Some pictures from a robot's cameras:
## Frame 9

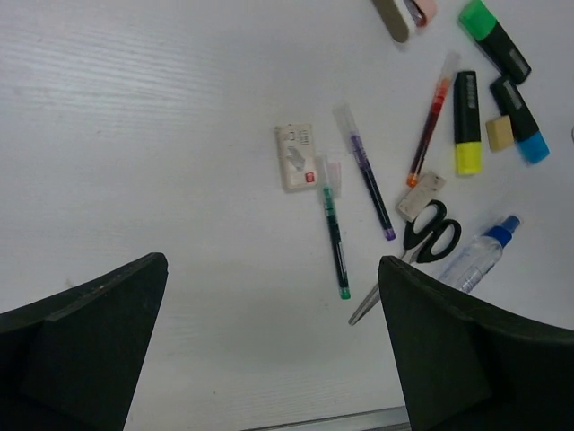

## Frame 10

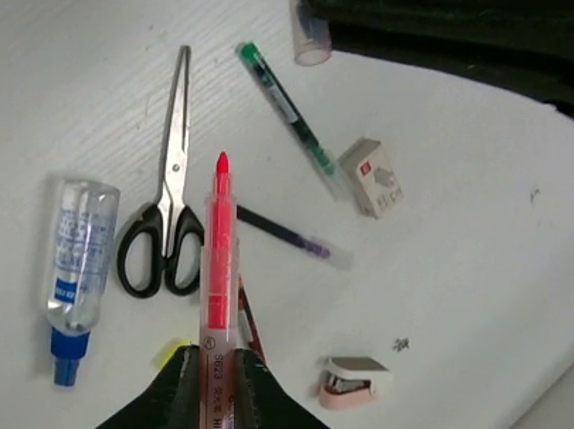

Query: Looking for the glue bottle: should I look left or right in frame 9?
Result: right
